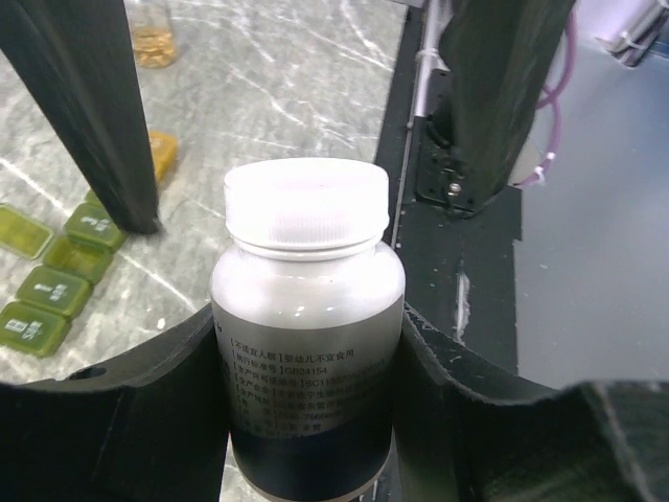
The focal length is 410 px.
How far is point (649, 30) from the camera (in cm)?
55.2
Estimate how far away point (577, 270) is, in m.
0.39
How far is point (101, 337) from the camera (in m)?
0.30
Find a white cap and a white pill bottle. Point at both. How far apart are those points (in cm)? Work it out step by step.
White cap: at (289, 204), depth ≈ 8.1 cm
White pill bottle: at (307, 287), depth ≈ 8.6 cm
Difference across the image ≈ 1.7 cm
Depth difference = 8.6 - 8.1 = 0.5 cm
Distance = √(difference across the image² + depth difference²) = √(1.7² + 0.5²) = 1.8 cm
